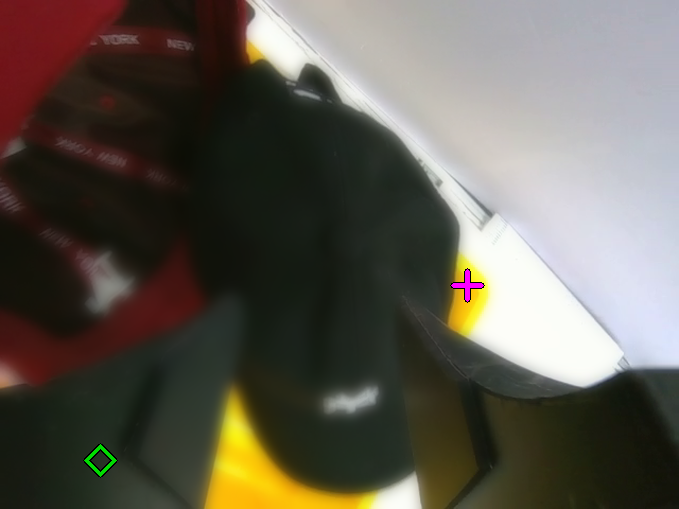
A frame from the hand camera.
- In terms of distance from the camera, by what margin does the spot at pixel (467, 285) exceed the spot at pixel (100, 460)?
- roughly 26.7 cm
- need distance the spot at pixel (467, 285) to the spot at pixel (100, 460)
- roughly 30.3 cm
